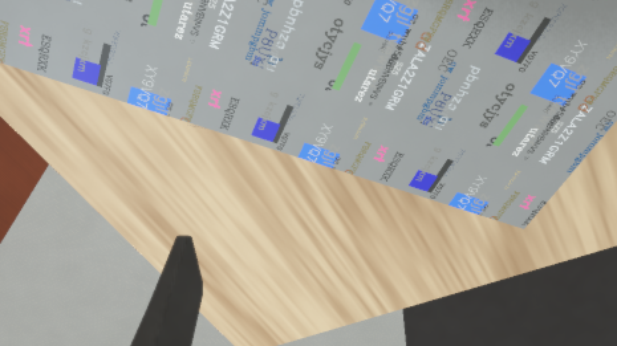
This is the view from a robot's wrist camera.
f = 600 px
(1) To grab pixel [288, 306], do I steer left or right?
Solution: left
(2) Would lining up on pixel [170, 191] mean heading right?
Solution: No
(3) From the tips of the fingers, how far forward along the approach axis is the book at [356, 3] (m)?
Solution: 0.108
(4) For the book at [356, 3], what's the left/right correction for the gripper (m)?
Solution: left by 0.008
